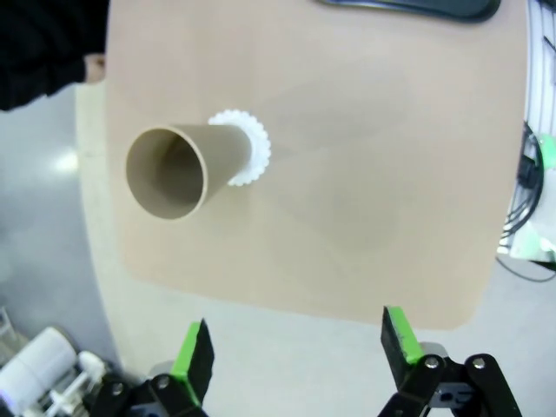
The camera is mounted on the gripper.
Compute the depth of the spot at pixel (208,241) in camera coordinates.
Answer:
Looks like 17.9 inches.
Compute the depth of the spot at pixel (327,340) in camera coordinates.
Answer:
Looks like 57.3 inches.
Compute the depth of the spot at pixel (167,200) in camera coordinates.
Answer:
Looks like 11.8 inches.
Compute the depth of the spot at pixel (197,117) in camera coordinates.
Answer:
Looks like 15.6 inches.
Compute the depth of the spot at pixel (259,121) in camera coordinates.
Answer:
Looks like 15.0 inches.
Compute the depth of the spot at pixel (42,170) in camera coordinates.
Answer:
Looks like 65.9 inches.
